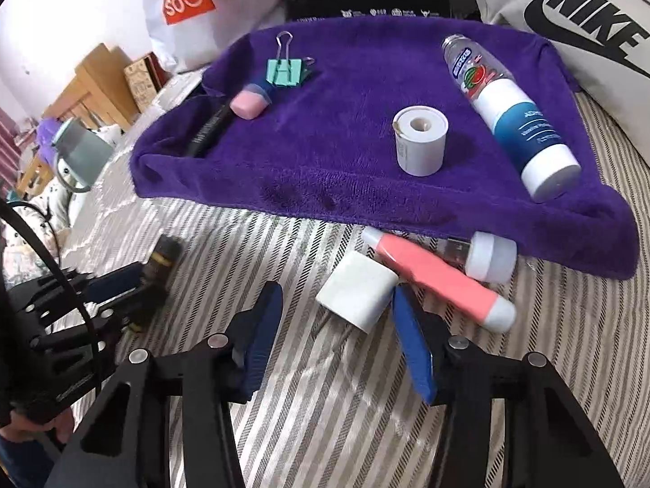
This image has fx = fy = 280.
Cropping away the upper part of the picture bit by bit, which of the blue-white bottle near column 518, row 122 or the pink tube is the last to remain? The pink tube.
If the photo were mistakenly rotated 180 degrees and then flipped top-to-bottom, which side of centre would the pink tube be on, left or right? Left.
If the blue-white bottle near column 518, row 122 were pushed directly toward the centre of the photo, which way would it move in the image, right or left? Left.
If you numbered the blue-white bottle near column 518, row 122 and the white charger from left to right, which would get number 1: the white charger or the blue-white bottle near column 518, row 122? The white charger.
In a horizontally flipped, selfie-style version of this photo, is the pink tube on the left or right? Left.
